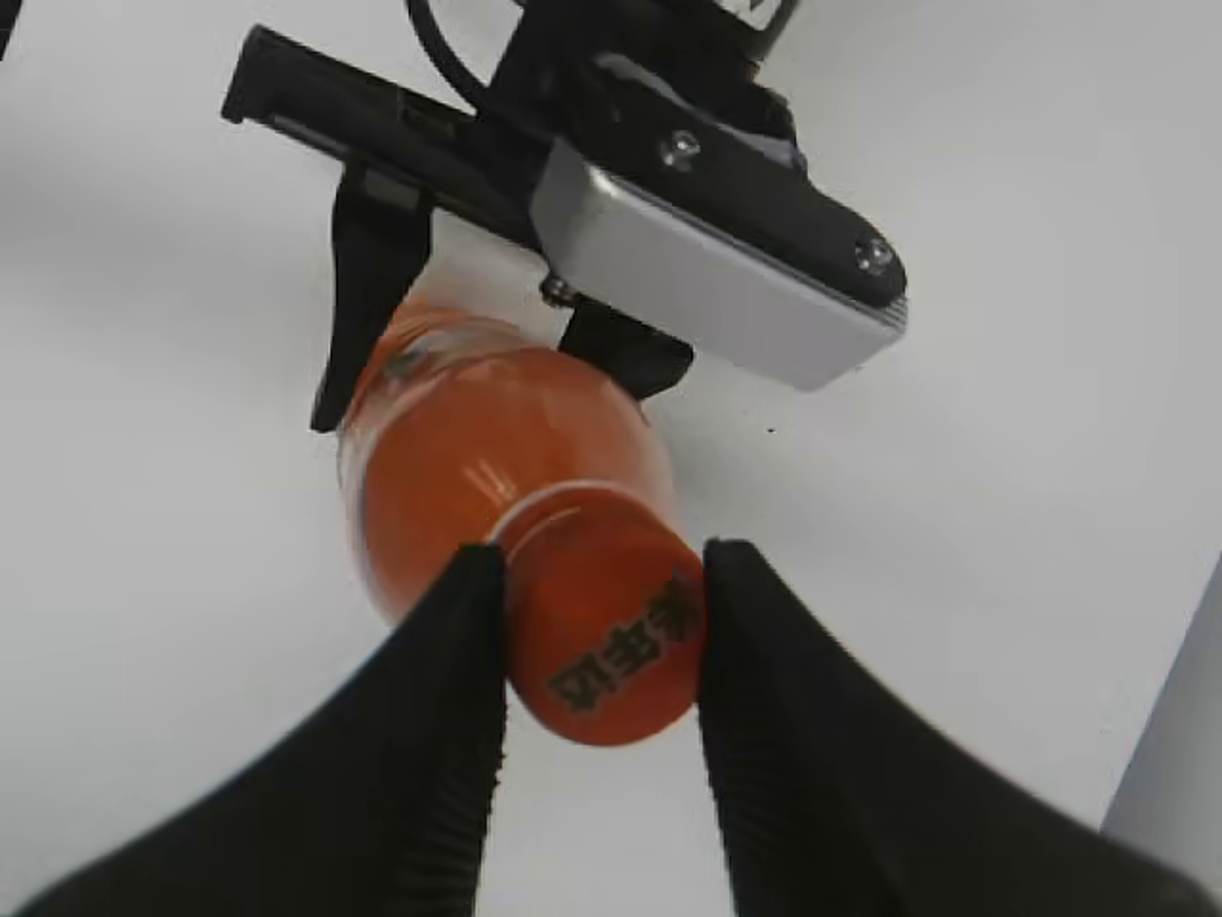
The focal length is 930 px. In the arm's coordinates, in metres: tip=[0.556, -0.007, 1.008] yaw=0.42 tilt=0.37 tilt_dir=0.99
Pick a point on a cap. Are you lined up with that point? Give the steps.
Cap: pixel (611, 640)
Going straight down, the gripper lands at: (606, 621)
Offset right in the image ≈ -0.002 m
Offset up in the image ≈ 0.001 m
Image right, in the arm's axes = (cos(yaw), sin(yaw)) = (cos(0.42), sin(0.42)) = (0.913, 0.408)
Image up, in the arm's axes = (-sin(yaw), cos(yaw)) = (-0.408, 0.913)
Move = offset right · image right + offset up · image up = -0.002 · (0.913, 0.408) + 0.001 · (-0.408, 0.913) = (-0.002, 0.000) m
New position = tip + move = (0.556, -0.007) + (-0.002, 0.000) = (0.554, -0.007) m
Length of the move = √((-0.002)² + 0.000²) = 0.002 m
Lined up (within 0.02 m)? 0.002 < 0.02, so yes
